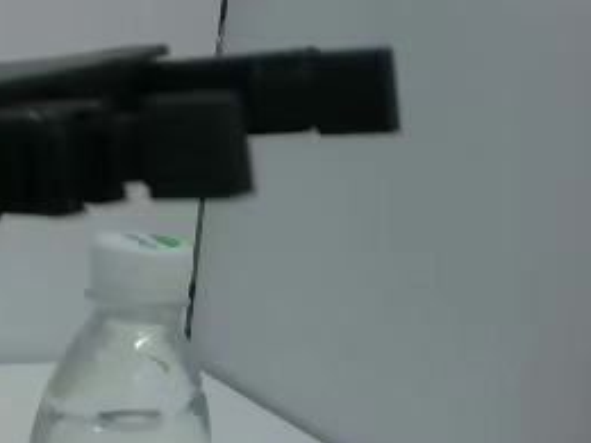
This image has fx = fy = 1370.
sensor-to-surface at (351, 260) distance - 81.1 cm
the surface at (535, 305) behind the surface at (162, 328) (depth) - 24.8 cm
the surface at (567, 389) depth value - 66.0 cm
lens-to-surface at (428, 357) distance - 74.8 cm
